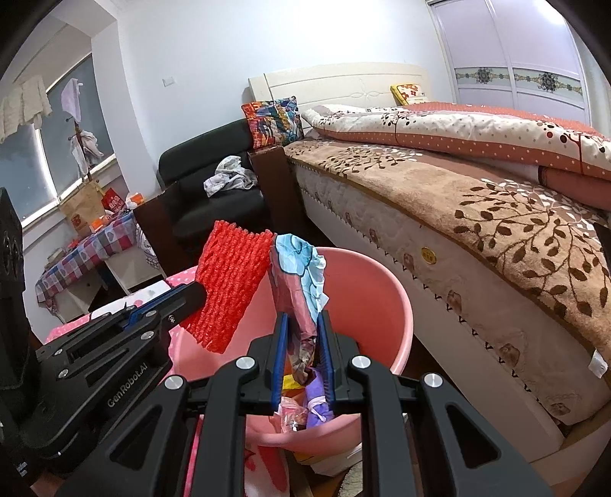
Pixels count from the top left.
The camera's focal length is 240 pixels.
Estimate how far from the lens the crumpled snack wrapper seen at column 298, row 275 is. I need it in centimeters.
12.9 centimeters
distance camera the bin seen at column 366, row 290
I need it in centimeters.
25.4 centimeters
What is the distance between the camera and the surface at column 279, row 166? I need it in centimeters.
114.5 centimeters
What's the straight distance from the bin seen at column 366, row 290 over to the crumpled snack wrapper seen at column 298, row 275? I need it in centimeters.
14.7 centimeters
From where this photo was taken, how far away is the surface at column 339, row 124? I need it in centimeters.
102.4 centimeters
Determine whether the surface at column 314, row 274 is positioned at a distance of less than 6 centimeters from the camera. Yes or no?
no
